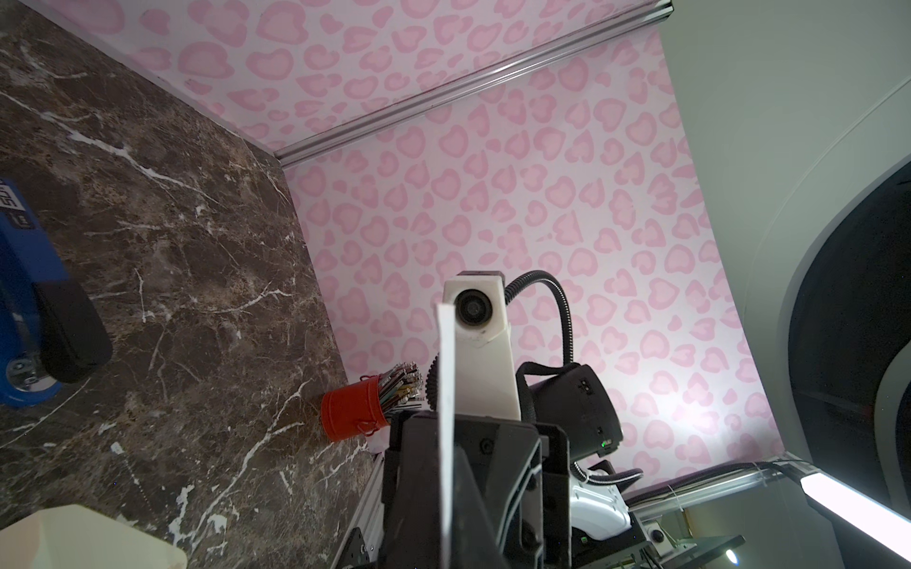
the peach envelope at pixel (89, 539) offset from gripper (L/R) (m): 0.264 to the left
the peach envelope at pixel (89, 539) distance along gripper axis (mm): 75
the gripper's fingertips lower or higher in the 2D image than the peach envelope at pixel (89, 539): higher
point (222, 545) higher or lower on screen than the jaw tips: lower
